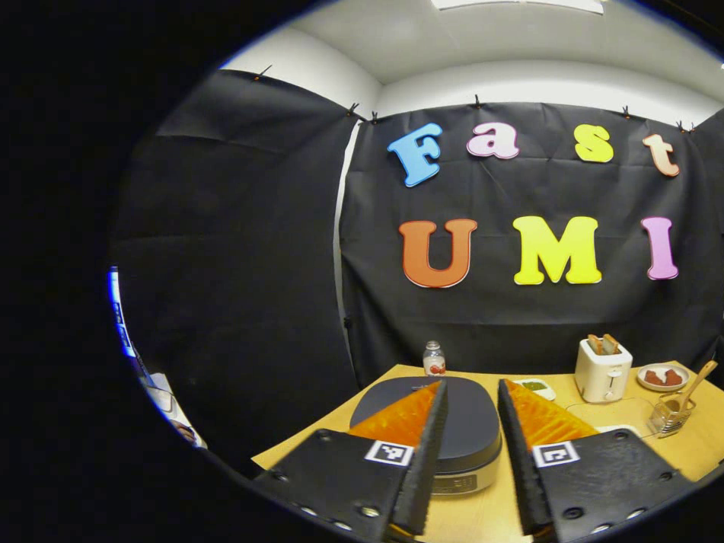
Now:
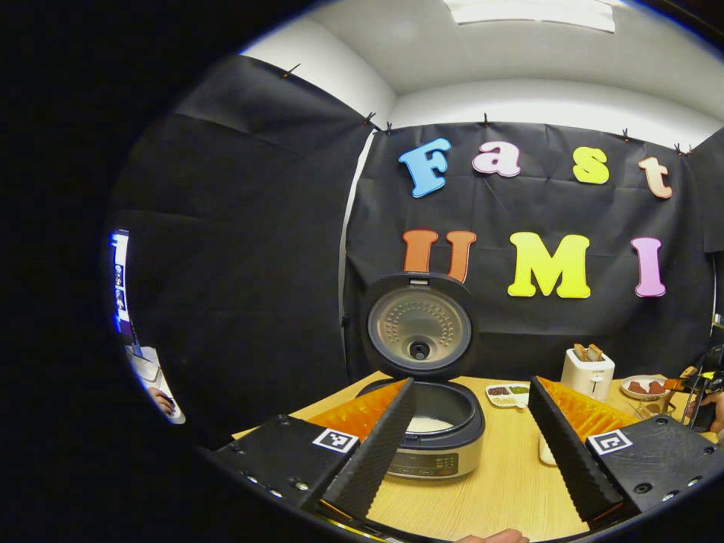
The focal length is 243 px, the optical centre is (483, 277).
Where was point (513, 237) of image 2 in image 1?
[516, 223]
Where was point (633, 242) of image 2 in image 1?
[643, 222]
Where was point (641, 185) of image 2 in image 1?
[647, 163]
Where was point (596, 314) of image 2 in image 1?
[609, 300]
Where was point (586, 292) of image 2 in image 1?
[597, 277]
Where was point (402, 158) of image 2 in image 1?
[391, 147]
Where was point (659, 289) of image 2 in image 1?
[672, 271]
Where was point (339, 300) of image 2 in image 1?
[339, 301]
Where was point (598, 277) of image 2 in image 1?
[609, 260]
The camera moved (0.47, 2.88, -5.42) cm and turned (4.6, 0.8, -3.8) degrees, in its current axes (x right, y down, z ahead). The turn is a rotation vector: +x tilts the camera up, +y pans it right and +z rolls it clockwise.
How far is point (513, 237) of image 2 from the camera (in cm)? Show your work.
In image 1: (516, 223)
Lens distortion: too large to triangulate
Depth by eye ≈ 91.5 cm
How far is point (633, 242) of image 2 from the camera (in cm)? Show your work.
In image 1: (643, 222)
Lens distortion: too large to triangulate
Depth by eye ≈ 83.7 cm
